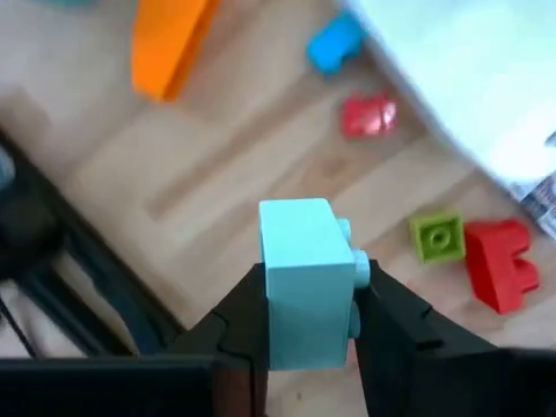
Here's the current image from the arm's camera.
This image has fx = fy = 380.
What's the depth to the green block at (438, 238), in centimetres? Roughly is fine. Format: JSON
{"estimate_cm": 28}
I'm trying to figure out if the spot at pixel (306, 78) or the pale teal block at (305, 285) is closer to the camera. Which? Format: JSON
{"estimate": "pale teal block at (305, 285)"}
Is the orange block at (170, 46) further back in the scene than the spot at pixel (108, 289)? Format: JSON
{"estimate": false}
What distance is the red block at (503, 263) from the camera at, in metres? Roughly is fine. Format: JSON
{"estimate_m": 0.26}
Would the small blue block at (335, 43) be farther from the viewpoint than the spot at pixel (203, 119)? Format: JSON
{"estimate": false}
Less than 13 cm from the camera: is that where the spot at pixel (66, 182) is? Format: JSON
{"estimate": false}
